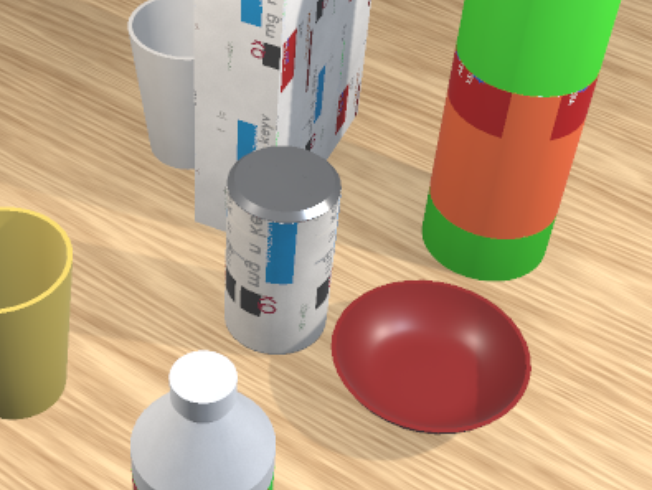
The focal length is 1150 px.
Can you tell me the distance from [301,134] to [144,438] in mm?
310

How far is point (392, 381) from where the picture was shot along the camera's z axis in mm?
714

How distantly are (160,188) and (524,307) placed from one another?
27.1 cm

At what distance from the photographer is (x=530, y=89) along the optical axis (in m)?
0.679

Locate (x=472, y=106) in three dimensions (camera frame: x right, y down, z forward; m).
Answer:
(0.089, -0.084, 0.705)

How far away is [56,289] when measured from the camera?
2.004 feet

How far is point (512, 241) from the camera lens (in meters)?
0.764

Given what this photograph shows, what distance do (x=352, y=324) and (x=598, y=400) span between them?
16.0 centimetres

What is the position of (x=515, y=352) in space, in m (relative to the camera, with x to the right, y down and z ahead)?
(0.117, 0.066, 0.713)

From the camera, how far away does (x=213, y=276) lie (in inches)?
30.42

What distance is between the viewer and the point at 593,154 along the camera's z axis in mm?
897

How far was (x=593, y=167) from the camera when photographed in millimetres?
886

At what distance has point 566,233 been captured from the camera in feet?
2.723

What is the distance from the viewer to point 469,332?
738mm

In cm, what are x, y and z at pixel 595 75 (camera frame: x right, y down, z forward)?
(15.9, -10.0, 69.4)
